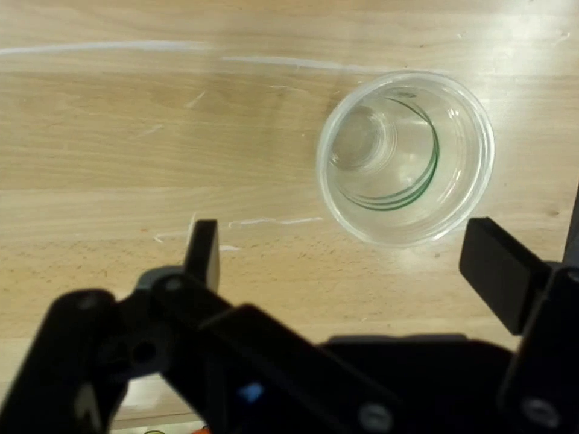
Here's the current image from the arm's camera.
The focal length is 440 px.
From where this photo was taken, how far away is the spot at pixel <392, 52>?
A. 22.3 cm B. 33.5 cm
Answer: B
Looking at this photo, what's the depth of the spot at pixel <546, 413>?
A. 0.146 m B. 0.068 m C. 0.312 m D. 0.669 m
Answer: B
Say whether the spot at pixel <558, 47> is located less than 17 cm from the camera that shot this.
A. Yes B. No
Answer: B
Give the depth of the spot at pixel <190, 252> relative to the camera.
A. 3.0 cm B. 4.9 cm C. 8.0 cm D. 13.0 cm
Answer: D
